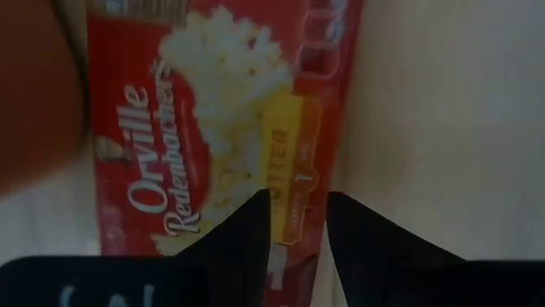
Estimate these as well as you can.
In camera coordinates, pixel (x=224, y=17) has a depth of 97 millimetres.
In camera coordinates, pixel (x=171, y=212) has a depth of 118 millimetres.
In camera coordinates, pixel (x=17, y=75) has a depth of 104 millimetres.
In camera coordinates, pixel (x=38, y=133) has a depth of 113 millimetres.
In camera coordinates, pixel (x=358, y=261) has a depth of 75 millimetres.
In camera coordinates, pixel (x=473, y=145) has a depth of 108 millimetres.
